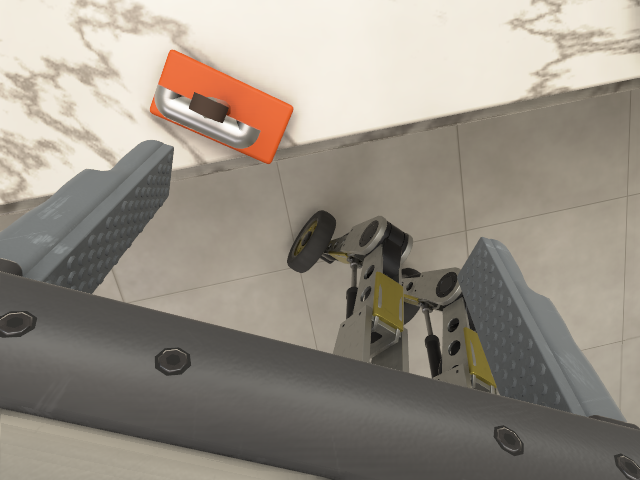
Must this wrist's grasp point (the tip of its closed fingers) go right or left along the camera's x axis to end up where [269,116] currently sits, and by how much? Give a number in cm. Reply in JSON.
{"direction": "left", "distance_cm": 4.9}

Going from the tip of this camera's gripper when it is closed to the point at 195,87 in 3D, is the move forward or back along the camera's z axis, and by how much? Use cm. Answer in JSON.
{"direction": "forward", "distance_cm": 22.9}

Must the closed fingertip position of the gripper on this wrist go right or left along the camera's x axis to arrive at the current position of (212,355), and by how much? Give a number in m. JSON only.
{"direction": "left", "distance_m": 0.018}

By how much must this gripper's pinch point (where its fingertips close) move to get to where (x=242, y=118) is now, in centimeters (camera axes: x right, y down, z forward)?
(-7.4, -10.4, 24.1)

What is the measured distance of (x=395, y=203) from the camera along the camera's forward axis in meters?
1.432

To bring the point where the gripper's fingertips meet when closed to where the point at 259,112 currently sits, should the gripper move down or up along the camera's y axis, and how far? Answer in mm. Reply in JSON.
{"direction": "up", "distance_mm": 110}

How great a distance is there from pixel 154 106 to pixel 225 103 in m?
0.071

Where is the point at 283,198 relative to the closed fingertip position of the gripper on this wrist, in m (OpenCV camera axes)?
(-0.122, -0.127, 1.233)

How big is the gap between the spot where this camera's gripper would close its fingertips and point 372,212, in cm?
129.4

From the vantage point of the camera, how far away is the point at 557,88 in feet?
1.428

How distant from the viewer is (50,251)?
0.282 ft

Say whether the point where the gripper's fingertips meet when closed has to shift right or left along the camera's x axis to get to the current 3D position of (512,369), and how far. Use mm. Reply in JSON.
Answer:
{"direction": "right", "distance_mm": 50}

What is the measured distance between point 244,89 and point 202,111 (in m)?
0.104

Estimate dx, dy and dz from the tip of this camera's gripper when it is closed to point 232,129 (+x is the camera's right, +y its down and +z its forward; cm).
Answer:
(-6.7, -7.3, 16.0)

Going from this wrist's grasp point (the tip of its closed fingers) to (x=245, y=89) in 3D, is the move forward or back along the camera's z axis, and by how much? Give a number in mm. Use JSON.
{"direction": "forward", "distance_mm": 234}

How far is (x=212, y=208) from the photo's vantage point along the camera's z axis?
4.495 ft

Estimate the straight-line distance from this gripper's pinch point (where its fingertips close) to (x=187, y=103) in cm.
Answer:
20.3

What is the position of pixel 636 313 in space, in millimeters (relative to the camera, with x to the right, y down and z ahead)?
(1244, 289, 1665)

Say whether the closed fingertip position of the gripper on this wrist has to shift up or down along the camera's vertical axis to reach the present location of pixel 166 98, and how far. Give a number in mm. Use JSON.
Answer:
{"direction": "up", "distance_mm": 92}
